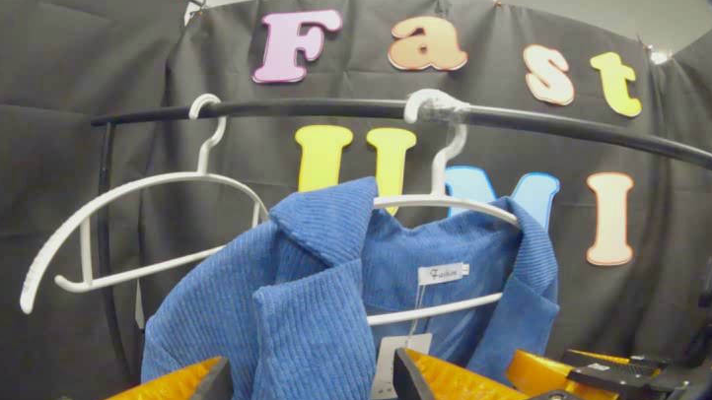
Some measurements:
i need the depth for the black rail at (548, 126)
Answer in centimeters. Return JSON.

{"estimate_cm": 22.3}

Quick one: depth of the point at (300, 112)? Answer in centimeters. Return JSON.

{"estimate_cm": 28.8}

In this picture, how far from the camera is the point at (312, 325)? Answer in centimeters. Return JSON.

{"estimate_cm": 13.5}

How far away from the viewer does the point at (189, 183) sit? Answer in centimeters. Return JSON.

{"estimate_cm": 89.2}

